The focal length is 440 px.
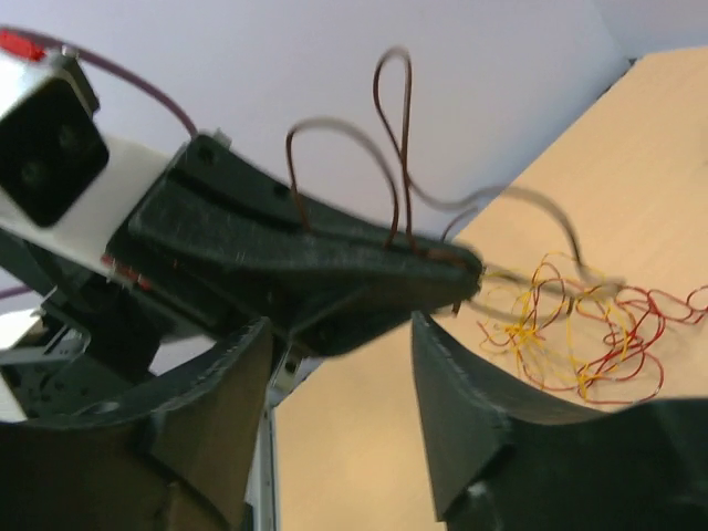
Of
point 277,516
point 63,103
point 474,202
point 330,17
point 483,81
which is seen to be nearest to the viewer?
point 63,103

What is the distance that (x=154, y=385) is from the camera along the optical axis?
0.293 feet

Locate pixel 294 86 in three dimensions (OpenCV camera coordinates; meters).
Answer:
(-0.077, -0.228, 0.545)

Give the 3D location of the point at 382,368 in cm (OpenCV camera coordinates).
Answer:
(3.1, 11.9, 51.8)

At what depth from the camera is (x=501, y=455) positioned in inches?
2.37

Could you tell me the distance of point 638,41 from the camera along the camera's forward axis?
57.3cm

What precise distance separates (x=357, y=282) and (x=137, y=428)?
0.353 ft

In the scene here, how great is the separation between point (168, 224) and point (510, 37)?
57.7cm

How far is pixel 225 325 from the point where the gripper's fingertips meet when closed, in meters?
0.053

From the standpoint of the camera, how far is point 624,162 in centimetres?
45.6

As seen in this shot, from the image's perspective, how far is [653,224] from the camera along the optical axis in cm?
37.8

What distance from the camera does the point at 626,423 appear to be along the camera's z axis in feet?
0.125

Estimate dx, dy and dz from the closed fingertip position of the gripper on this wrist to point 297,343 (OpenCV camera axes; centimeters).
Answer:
(-2.0, 1.3, 3.7)

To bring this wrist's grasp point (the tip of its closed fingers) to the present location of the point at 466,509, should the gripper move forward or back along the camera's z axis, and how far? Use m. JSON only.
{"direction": "back", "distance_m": 0.068}

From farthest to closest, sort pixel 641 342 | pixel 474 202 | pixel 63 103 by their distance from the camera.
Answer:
pixel 474 202
pixel 641 342
pixel 63 103

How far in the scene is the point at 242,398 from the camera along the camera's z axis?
112 mm

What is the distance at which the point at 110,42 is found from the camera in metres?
0.492

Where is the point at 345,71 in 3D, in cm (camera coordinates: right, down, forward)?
(-1.3, -24.9, 54.9)

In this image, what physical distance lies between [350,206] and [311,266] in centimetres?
45.9

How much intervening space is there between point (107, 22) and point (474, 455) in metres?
0.594

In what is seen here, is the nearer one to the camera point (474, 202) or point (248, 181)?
point (248, 181)

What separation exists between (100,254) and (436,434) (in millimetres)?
134

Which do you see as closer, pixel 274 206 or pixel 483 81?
pixel 274 206

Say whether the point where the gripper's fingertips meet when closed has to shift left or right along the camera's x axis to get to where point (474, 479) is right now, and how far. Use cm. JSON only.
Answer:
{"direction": "right", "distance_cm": 2.6}

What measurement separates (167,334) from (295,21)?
445 millimetres

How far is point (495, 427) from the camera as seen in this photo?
0.063m

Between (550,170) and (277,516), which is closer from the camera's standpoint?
(277,516)
